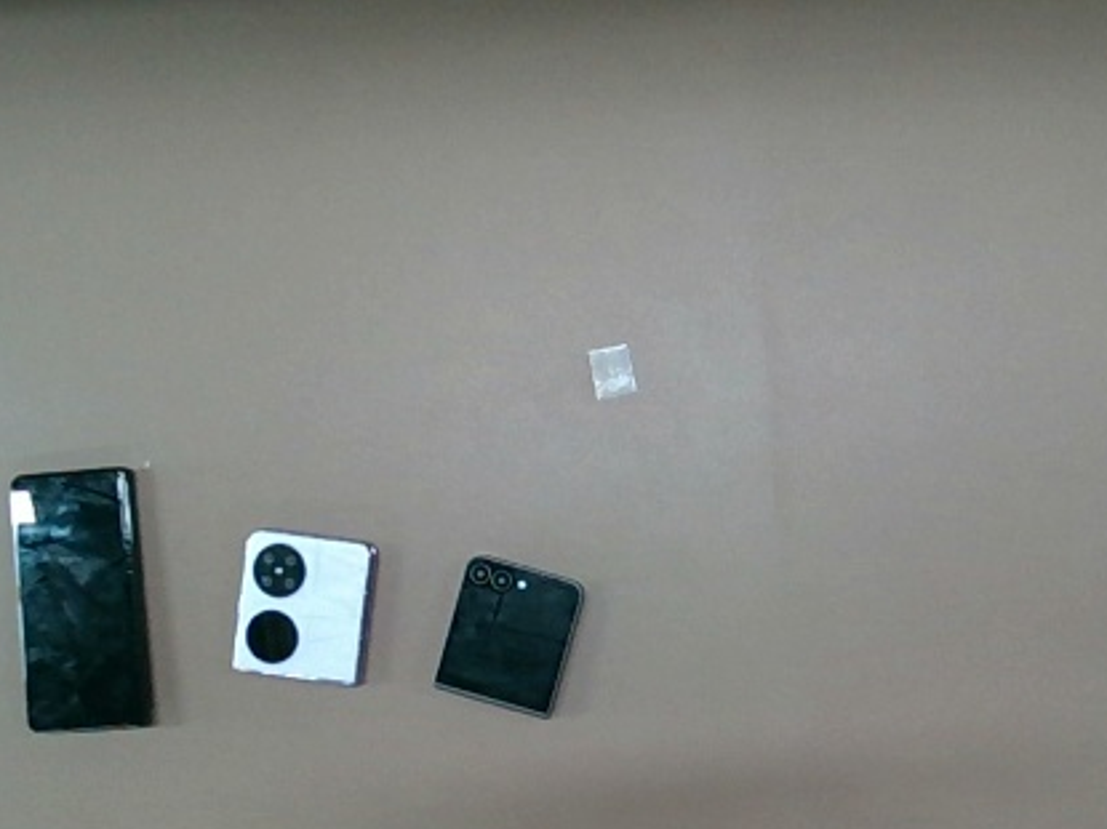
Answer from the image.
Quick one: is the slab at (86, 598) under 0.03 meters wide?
No
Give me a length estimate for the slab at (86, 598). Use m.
0.155 meters
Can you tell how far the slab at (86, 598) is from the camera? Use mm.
617 millimeters
